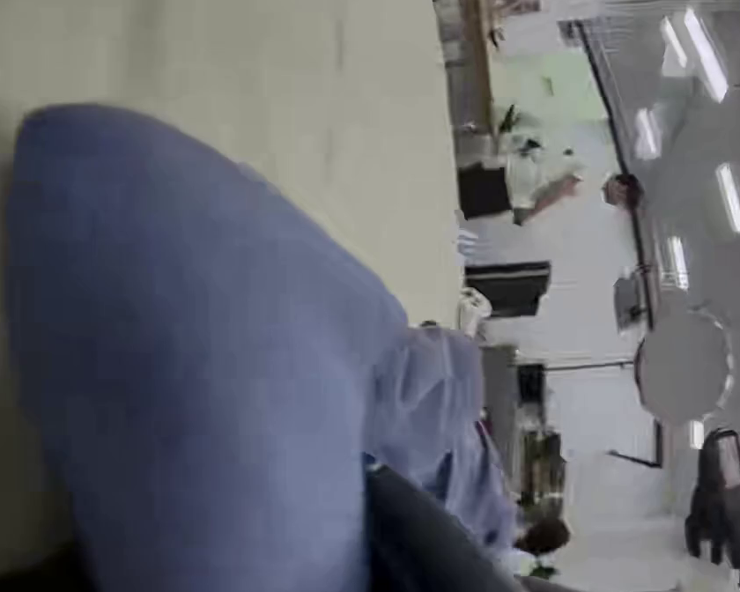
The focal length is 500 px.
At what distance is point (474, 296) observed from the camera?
2.855ft

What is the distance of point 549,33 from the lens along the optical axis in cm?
664.9

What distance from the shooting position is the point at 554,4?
20.250 ft

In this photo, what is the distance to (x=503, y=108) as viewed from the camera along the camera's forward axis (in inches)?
194.45

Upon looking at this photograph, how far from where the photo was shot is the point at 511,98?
17.102ft

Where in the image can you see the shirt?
[208,401]

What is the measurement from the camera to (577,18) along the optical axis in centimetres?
638.1

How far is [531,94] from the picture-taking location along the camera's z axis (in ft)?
17.043
